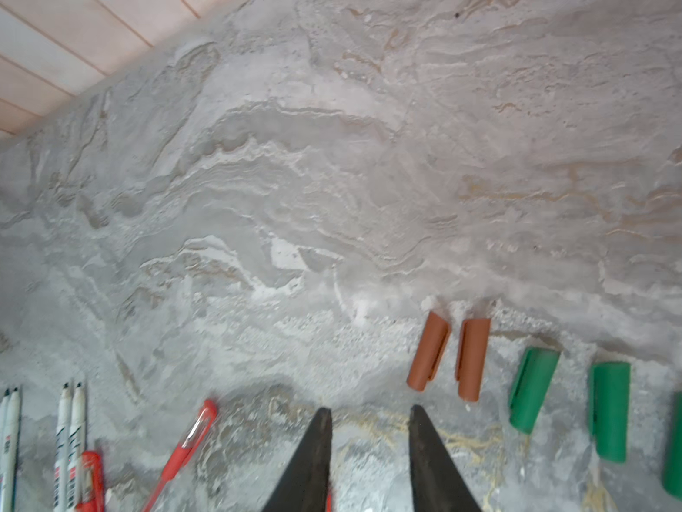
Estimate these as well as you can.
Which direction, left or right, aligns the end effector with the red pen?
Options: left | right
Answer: left
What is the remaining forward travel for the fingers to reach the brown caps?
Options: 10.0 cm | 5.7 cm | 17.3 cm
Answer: 5.7 cm
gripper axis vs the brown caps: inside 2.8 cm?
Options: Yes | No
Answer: No
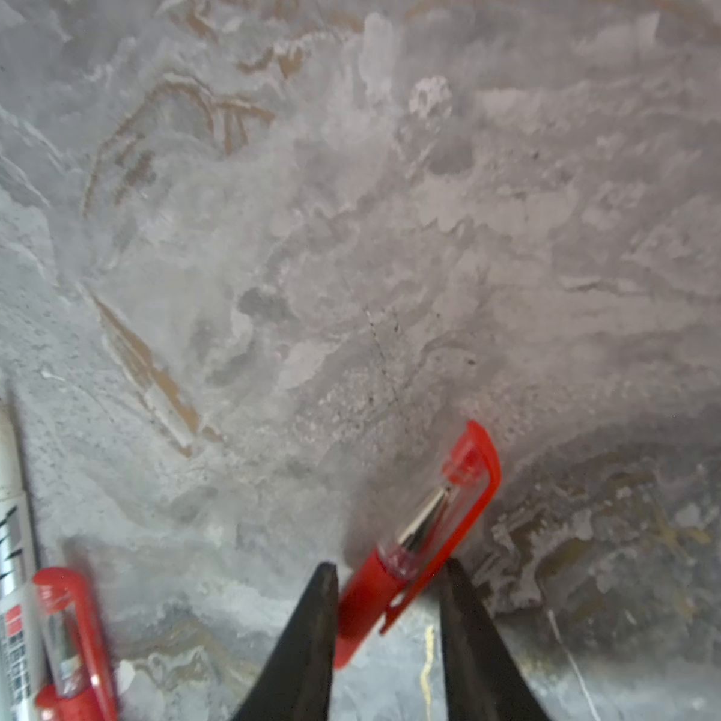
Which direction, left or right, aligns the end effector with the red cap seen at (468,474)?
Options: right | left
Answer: right
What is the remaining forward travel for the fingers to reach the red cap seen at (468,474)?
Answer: 0.8 cm.
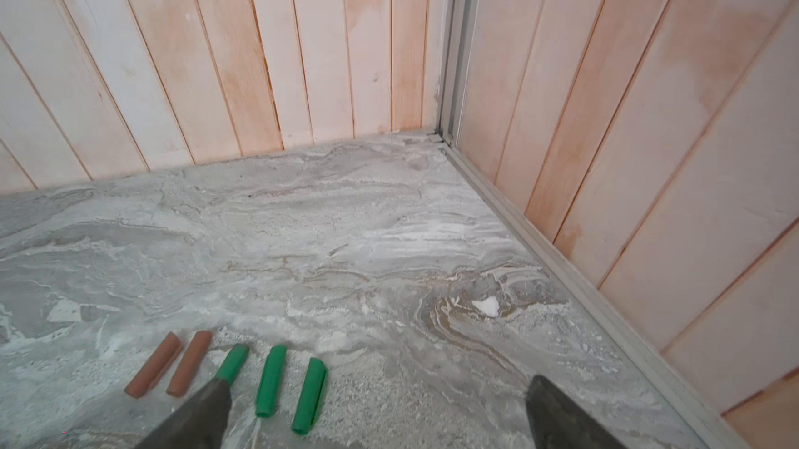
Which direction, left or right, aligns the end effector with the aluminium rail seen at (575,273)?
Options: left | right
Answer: right
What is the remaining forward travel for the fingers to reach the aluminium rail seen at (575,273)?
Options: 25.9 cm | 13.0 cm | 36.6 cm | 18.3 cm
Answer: 18.3 cm
